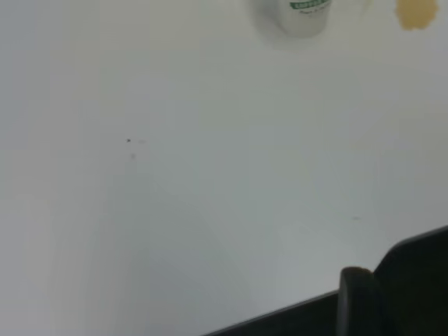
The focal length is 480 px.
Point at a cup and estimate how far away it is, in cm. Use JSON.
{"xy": [298, 14], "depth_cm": 56.9}
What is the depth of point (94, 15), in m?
0.632
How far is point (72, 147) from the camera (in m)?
0.555
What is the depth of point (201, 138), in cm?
55.2
